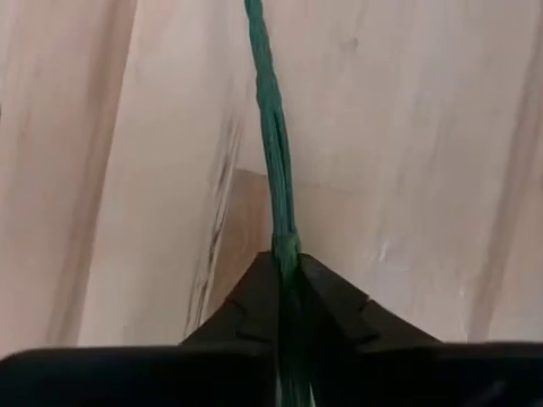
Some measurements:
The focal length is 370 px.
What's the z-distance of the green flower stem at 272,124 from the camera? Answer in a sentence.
The green flower stem at 272,124 sits 116 mm from the camera.
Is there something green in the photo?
Yes, there is a long, thin green item in the middle.
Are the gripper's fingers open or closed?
They are closed together around the thin strand.
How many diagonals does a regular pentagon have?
Five diagonals
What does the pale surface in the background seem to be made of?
It seems to be made of wood.
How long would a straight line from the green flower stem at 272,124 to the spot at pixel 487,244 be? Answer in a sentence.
Taking depth into account, the green flower stem at 272,124 and the spot at pixel 487,244 are 74 mm apart.
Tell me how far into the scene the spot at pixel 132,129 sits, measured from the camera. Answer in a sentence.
In this image, the depth of the spot at pixel 132,129 is roughly 121 mm.
